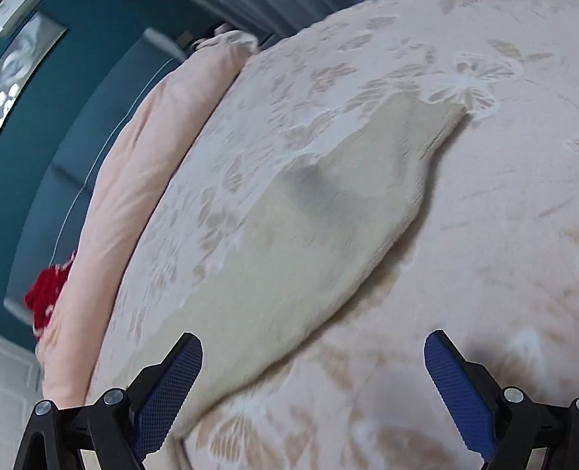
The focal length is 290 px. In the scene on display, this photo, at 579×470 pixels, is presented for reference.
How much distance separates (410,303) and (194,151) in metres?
0.844

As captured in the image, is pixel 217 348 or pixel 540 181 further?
pixel 217 348

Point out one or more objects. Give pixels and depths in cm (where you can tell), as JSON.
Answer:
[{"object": "duvet", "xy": [163, 140], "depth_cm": 90.7}, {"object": "bed cover", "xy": [544, 223], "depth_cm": 11.1}, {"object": "red garment", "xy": [49, 292]}]

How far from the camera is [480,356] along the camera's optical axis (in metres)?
0.110

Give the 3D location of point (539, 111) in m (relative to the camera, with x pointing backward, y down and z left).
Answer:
(-0.134, -0.095, -0.176)

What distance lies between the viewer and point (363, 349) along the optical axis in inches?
6.37

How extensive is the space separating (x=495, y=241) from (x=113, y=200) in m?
1.032

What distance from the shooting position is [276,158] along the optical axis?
1.248 feet

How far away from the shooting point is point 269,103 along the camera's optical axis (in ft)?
1.775

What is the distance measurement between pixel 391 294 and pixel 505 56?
252mm

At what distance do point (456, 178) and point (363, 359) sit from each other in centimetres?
13.4

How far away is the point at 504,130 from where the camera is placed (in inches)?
6.02

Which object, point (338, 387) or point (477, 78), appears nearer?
point (338, 387)

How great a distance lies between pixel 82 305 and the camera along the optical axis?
0.727m

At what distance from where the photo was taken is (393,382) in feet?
0.449

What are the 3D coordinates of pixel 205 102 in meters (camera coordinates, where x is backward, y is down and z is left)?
(-0.963, -0.496, 0.318)

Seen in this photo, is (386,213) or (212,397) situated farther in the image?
(212,397)

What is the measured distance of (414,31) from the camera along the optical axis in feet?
0.985
